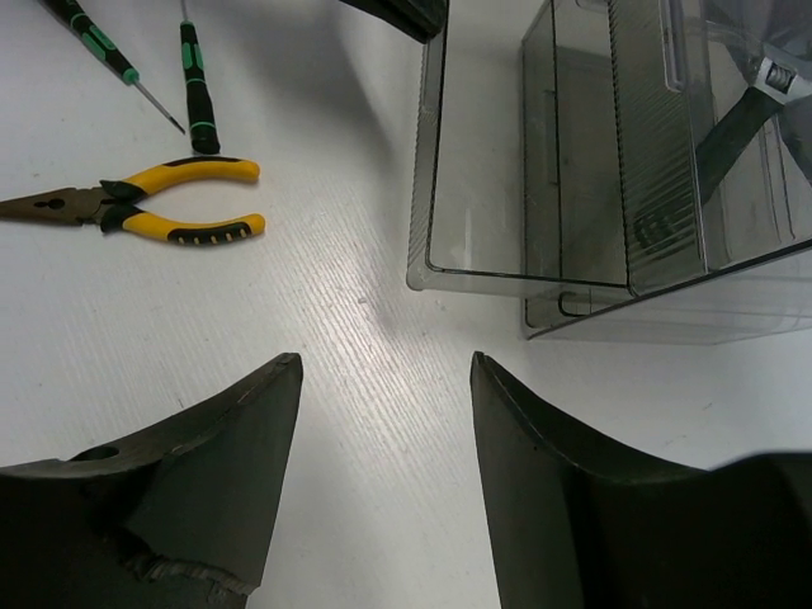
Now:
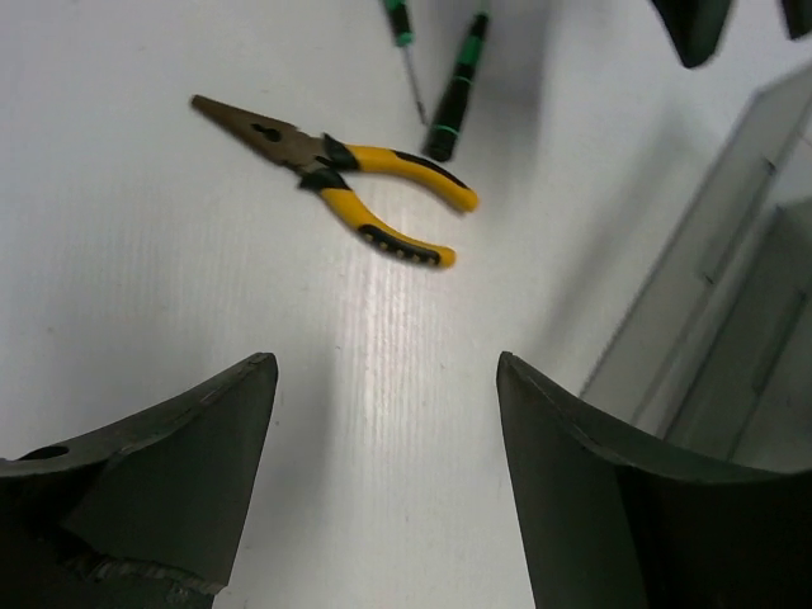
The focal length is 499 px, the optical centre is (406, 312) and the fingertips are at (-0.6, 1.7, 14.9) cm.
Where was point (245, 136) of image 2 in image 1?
[35, 216]
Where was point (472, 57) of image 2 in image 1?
[192, 60]
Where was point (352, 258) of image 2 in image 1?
[176, 265]
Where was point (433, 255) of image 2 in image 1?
[242, 226]
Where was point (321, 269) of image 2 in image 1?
[160, 286]
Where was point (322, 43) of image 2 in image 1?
[64, 113]
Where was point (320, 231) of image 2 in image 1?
[139, 257]
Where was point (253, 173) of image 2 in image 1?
[59, 242]
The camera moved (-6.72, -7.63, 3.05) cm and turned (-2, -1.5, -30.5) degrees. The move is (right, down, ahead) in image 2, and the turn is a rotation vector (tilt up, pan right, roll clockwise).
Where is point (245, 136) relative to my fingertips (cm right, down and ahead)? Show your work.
In image 1: (35, 216)
Lens distortion: small
With the camera's turn undone = (35, 216) rotated by (2, 1.5, 30.5) degrees = (153, 29)
Shift in y = 29 - 136 = -107 px
Pixels from centre = 29 - 312 = -283 px
Depth = (focal length * move down - pixels from centre * move ahead) / shift = (499 * (-7.63) - (-283) * 3.05) / (-107) = (-3807.37 - (-863.15)) / (-107) = -2944.22 / (-107) = 27.5 cm
Right of the camera = (x - centre x) * depth / focal length = (245 - 406) * 27.5 / 499 = -8.9 cm
Down from the camera = (y - centre y) * depth / focal length = (136 - 312) * 27.5 / 499 = -9.7 cm
From the fingertips = (right, down, depth) - fingertips = (-8.9, -9.7, 27.5) - (-0.6, 1.7, 14.9) = (-8.3, -11.4, 12.6) cm
If I closed now, would that point be between the fingertips? no
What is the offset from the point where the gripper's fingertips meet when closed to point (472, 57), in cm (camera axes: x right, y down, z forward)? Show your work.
In image 1: (192, 60)
Lens distortion: small
With the camera's turn undone = (192, 60) rotated by (2, 1.5, 30.5) degrees = (366, -32)
Shift in x = 366 - 472 = -106 px
Pixels from centre = 366 - 406 = -40 px
Depth = (focal length * move right - pixels from centre * move ahead) / shift = (499 * (-6.72) - (-40) * 3.05) / (-106) = (-3353.28 - (-122)) / (-106) = -3231.28 / (-106) = 30.5 cm
Right of the camera = (x - centre x) * depth / focal length = (472 - 406) * 30.5 / 499 = 4.0 cm
Down from the camera = (y - centre y) * depth / focal length = (57 - 312) * 30.5 / 499 = -15.6 cm
From the fingertips = (right, down, depth) - fingertips = (4.0, -15.6, 30.5) - (-0.6, 1.7, 14.9) = (4.6, -17.3, 15.6) cm
If I closed now, would that point be between the fingertips? no
